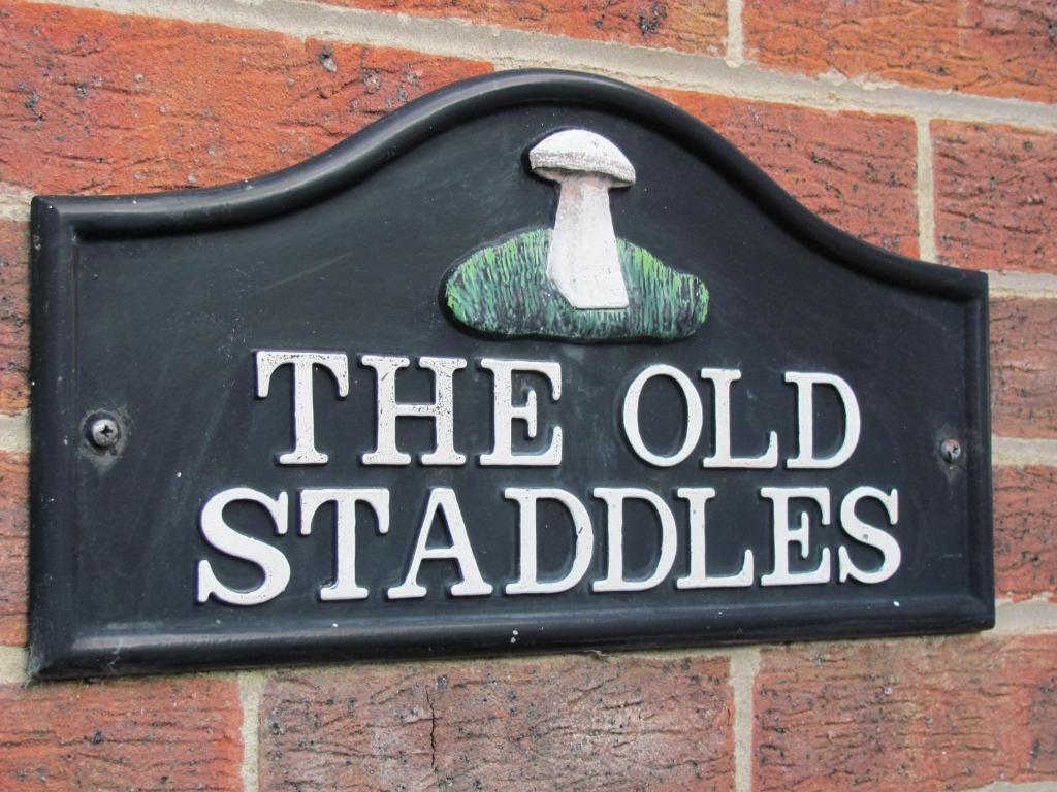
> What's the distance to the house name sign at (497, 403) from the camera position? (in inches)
That's 31.7 in.
